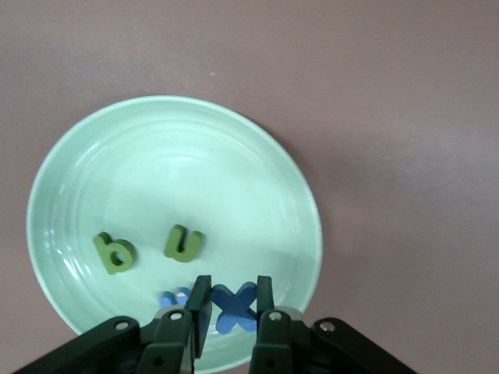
Could you tell me whether the green plate would fit into a gap 40 cm wide? Format: JSON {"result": true}
What is the distance between the green plate at 151,164 and the blue cross at 235,305, measured point to point (centimeters)? Format: JSON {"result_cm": 11.6}
The blue cross at 235,305 and the green plate: which one is nearer to the camera? Format: JSON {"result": "blue cross"}
